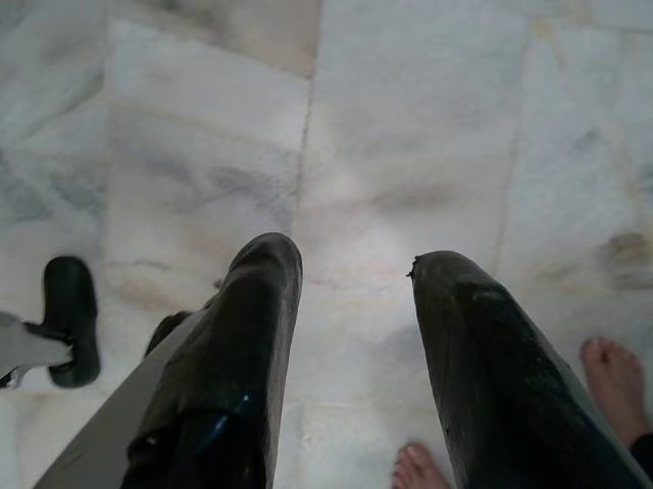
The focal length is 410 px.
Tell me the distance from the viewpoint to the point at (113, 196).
24.6 in
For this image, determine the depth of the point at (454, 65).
25.4 in
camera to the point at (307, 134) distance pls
25.0 in
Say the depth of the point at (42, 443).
25.3 in
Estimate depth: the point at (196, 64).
24.5 in
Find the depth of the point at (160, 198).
24.8 in
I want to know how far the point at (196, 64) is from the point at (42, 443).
25.0 in
